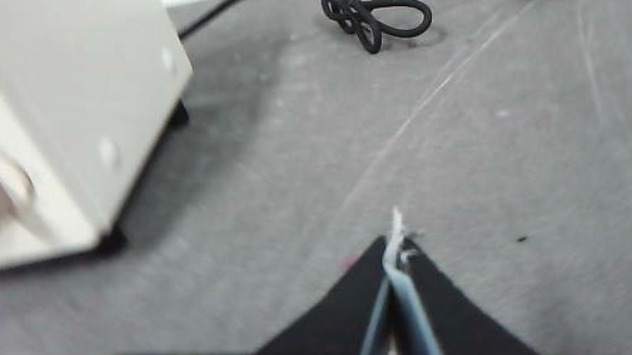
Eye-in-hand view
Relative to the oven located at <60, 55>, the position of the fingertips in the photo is lower.
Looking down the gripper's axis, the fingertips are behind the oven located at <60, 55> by 0.186 metres.
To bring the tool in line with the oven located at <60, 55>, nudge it left.
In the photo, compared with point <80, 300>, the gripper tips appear higher.
